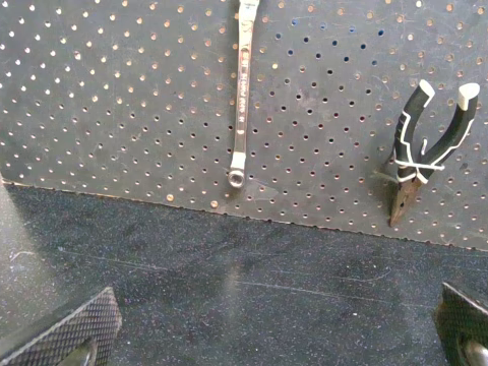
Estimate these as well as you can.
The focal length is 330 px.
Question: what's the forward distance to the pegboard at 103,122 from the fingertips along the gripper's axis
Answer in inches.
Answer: 10.2 in

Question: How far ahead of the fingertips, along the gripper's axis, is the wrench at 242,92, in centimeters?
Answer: 24.8 cm

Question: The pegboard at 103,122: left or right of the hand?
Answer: left

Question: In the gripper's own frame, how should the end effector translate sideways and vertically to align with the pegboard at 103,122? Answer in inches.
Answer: 7.6 in to the left, then 0.9 in down

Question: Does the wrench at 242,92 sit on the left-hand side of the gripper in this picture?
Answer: yep

